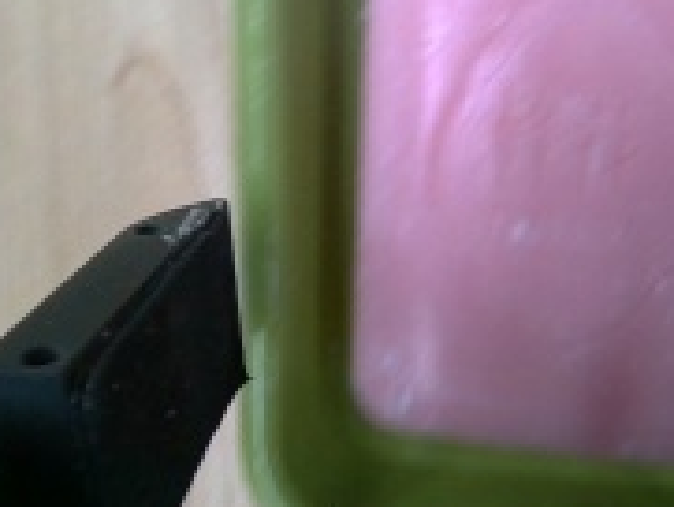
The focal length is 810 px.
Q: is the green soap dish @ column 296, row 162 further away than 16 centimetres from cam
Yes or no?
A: no
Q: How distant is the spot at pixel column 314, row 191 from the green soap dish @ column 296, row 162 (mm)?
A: They're about 7 millimetres apart.
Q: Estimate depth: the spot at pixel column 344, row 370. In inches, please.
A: Looks like 5.2 inches.
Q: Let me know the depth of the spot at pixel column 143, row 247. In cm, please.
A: Somewhere near 8.8 centimetres.
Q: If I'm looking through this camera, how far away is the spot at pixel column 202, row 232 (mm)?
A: Looks like 92 millimetres.
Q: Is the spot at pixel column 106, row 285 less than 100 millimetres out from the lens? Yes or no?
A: yes
